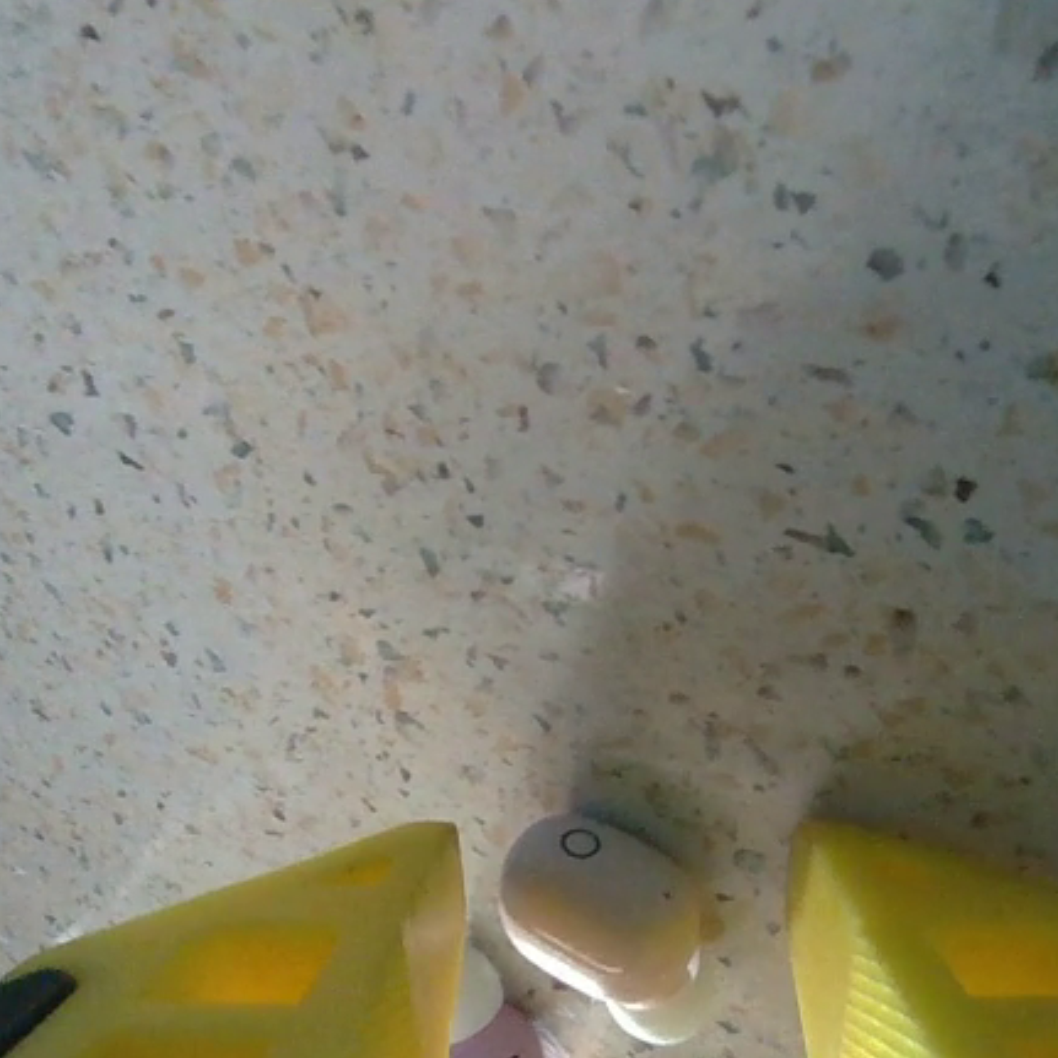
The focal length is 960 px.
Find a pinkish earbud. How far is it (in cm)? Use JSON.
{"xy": [602, 904], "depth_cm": 9.4}
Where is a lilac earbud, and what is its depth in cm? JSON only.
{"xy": [497, 1056], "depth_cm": 12.3}
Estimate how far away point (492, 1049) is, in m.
0.123
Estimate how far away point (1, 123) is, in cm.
10.2
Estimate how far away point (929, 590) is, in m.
0.075
